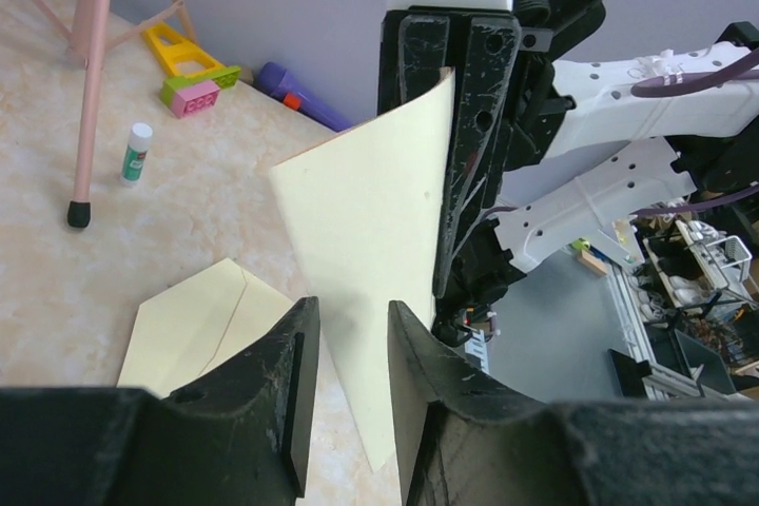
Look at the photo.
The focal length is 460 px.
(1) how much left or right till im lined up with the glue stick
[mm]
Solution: left by 207
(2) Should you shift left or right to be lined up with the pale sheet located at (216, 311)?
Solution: left
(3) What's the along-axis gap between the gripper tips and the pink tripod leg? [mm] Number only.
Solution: 235
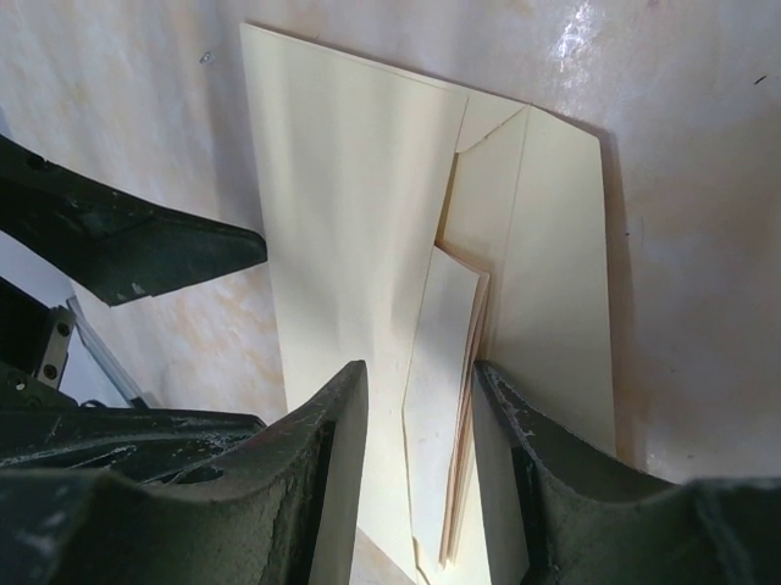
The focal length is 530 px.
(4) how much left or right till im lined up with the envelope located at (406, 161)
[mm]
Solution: left by 3
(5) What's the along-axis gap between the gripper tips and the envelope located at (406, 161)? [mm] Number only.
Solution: 36
